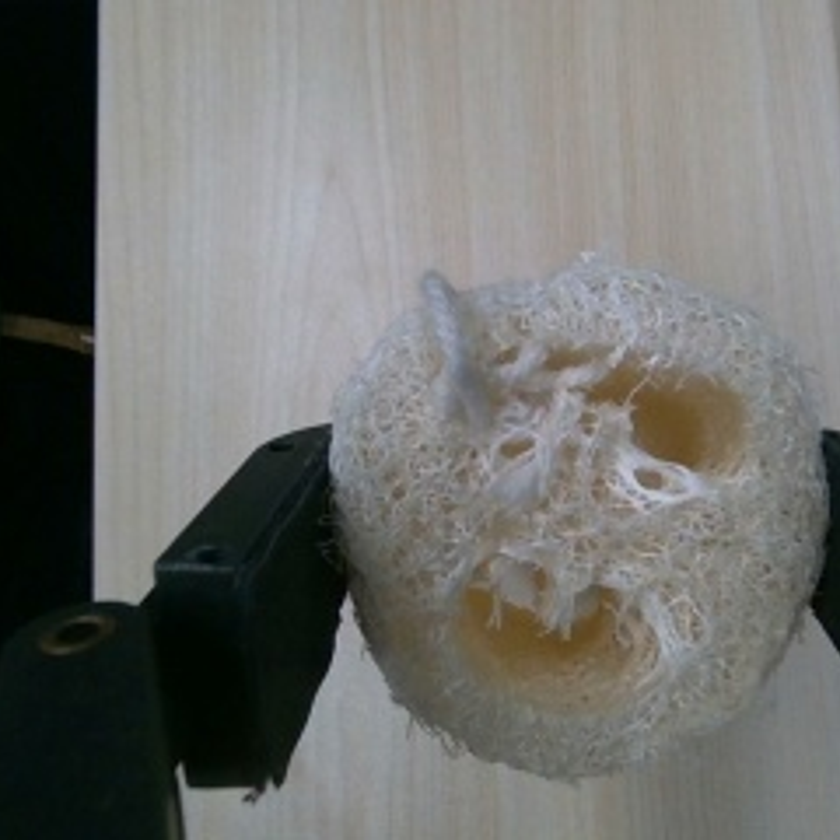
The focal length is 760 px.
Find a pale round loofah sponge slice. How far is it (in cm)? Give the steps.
Location: (579, 463)
Edge pixels: (555, 278), (612, 768)
Size in the image = √((612 - 555)² + (768 - 278)²) = 493 px
True size ≈ 4.9 cm
Distance from the camera = focal length × true size / size in the image = 760 × 4.9 / 493 = 7.6 cm
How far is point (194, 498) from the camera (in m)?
0.203
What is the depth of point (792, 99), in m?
0.201
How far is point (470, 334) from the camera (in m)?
0.070
